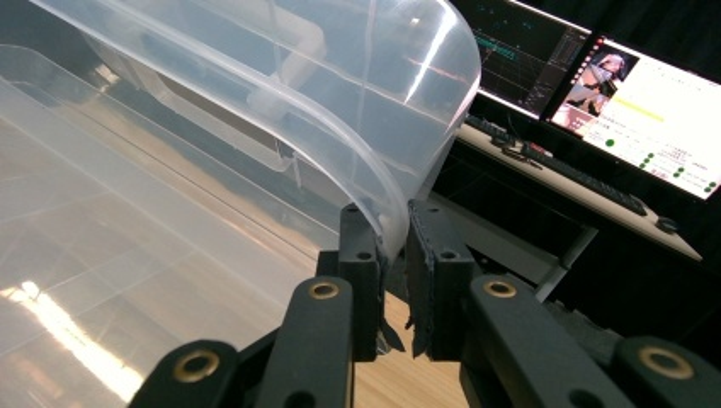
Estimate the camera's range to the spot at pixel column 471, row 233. About 5.5 ft.
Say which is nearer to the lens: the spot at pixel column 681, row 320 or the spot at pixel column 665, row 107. The spot at pixel column 665, row 107 is nearer.
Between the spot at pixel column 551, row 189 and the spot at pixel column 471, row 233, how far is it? I get 2.3 ft.
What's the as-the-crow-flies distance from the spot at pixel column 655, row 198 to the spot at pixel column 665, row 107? Roughly 1.2 ft in a straight line.
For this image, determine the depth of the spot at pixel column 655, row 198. Roughly 4.7 ft from the viewpoint.
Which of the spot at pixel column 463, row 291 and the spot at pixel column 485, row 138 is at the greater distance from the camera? The spot at pixel column 485, row 138.
